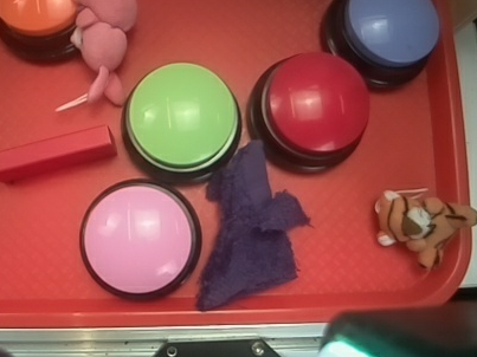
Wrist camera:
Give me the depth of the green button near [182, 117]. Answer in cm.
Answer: Roughly 26.0 cm.
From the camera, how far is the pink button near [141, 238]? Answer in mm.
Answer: That's 260 mm.
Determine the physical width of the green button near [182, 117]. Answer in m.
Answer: 0.080 m
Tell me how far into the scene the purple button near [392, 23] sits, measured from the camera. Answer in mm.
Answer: About 267 mm from the camera.
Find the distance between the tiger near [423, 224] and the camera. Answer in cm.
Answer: I'd estimate 26.1 cm.
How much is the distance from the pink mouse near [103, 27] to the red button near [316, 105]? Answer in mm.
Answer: That's roughly 155 mm.
